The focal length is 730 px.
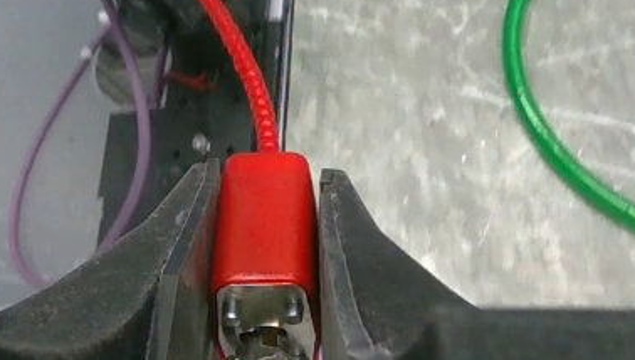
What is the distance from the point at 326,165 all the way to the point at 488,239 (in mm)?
113

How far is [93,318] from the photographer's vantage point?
7.6 cm

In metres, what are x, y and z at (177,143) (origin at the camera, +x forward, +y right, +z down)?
(0.501, -0.097, -0.025)

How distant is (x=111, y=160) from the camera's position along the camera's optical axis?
0.52 m

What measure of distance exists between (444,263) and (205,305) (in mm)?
330

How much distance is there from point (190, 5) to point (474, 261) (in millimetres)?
221

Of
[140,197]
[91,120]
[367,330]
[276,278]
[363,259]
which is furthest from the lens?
[91,120]

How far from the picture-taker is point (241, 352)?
0.12 m

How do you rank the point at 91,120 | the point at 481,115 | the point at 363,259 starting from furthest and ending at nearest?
the point at 91,120, the point at 481,115, the point at 363,259

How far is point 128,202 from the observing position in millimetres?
493

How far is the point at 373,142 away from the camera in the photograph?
480 millimetres

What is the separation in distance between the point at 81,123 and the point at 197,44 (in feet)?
0.39

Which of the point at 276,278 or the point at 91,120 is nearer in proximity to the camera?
the point at 276,278

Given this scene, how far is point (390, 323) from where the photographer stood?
76 millimetres

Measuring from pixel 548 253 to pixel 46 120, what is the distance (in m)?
0.37

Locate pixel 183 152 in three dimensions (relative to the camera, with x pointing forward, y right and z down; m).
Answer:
(0.496, -0.091, -0.019)

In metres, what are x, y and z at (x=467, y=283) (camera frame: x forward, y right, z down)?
(0.433, 0.086, 0.058)

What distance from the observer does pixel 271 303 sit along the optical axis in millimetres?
123

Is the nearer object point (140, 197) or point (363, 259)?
point (363, 259)

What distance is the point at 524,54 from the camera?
47.3cm

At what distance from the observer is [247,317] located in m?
0.12

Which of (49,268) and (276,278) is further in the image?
(49,268)

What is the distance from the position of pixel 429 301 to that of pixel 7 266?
0.49 m
